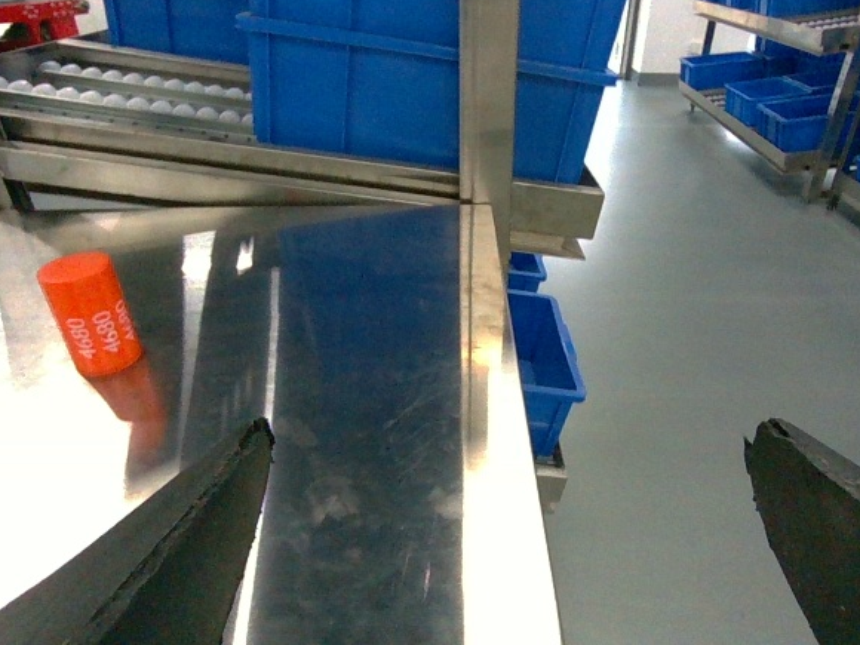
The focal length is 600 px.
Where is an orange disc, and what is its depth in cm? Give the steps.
Location: (80, 288)
Edge pixels: (69, 256), (115, 371)
Size in the image = sqrt((115 - 69)^2 + (371 - 256)^2) = 124 px
True size: about 9.2 cm
Depth = focal length * true size / size in the image = 600 * 9.2 / 124 = 44.5 cm
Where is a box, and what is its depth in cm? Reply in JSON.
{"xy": [549, 352], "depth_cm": 127.2}
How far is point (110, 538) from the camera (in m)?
0.072
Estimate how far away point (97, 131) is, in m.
0.759
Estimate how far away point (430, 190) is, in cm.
78.4
